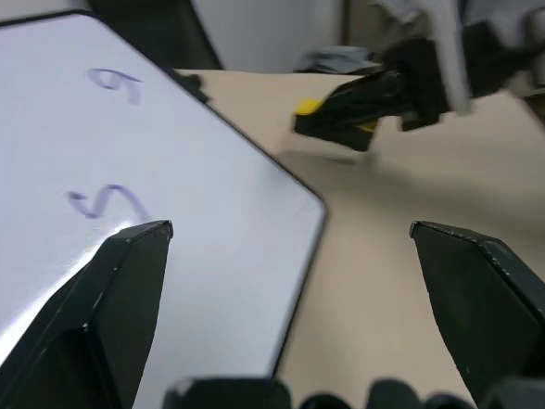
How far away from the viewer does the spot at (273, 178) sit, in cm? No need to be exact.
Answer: The camera is 24 centimeters from the spot at (273, 178).
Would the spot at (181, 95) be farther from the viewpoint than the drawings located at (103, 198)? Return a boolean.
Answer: true
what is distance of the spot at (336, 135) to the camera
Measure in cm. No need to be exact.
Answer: It's about 30 centimeters away.
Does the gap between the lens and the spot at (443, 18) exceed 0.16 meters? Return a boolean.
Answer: true
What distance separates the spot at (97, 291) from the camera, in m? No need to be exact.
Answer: Approximately 0.06 meters.
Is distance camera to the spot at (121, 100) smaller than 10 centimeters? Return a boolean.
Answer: false
